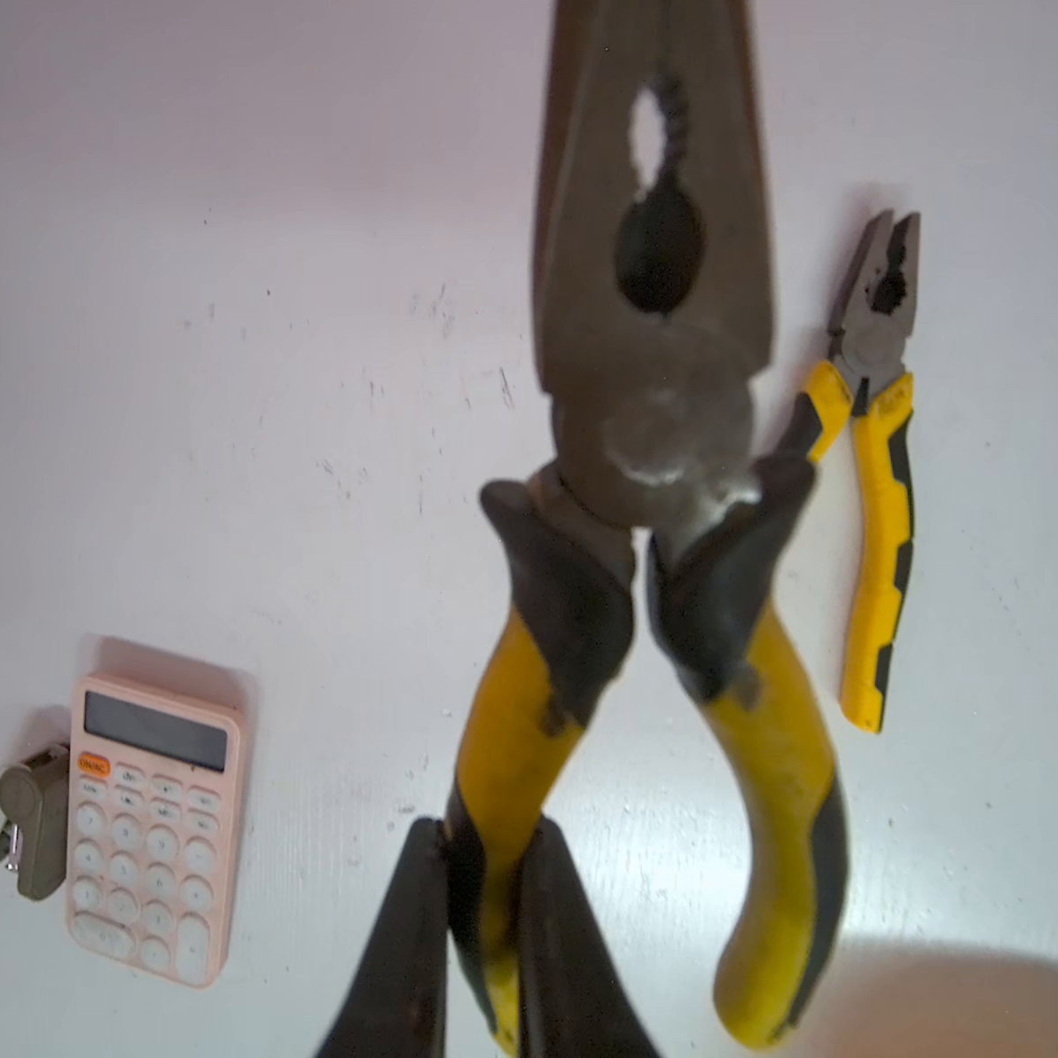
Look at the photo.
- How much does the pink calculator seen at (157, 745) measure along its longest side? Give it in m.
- Estimated 0.140 m.
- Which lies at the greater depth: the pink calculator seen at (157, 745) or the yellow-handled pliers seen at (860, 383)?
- I'd go with the pink calculator.
